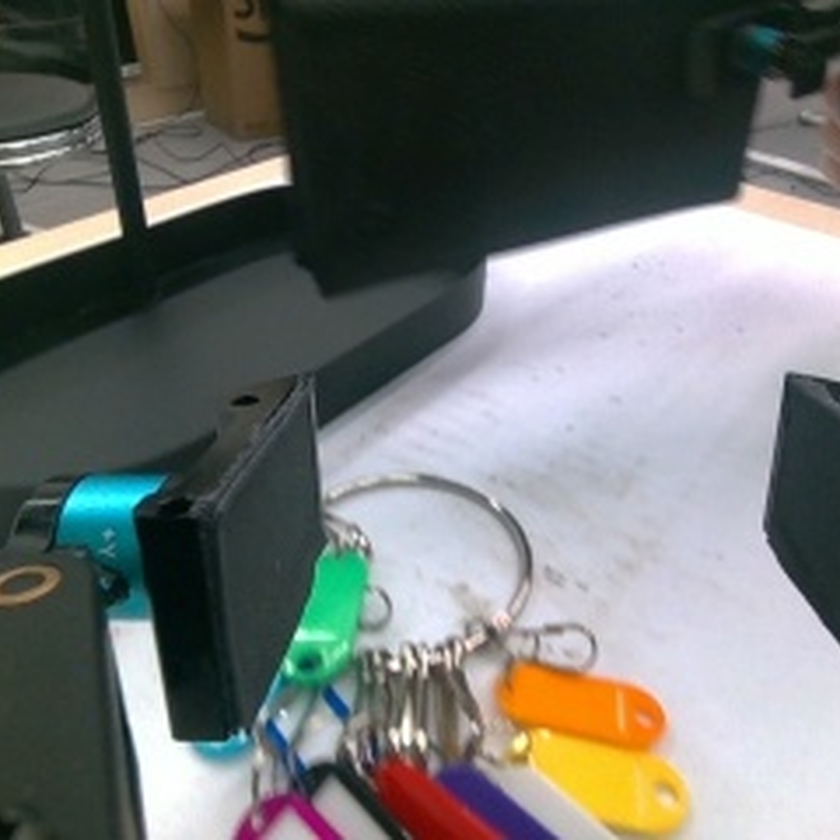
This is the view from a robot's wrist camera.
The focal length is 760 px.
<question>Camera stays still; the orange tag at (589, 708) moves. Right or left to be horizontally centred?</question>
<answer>left</answer>
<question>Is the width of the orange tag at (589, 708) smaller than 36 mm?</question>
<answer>yes</answer>
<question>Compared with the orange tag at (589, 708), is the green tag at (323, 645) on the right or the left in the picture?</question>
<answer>left</answer>
